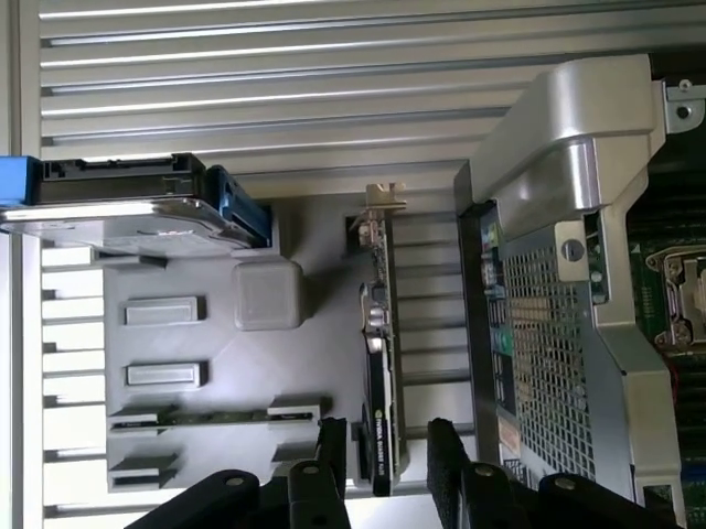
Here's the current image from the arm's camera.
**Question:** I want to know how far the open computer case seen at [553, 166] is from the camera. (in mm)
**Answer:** 180 millimetres

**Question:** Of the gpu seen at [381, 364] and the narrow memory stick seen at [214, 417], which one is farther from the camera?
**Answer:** The narrow memory stick

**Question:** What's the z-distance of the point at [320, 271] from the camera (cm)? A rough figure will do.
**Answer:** 32 centimetres

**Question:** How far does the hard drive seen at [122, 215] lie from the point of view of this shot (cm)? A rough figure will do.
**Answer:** 18 centimetres

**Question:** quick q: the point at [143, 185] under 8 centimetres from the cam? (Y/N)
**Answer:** N

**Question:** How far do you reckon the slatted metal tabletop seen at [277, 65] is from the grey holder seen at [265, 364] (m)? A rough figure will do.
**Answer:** 0.23 metres

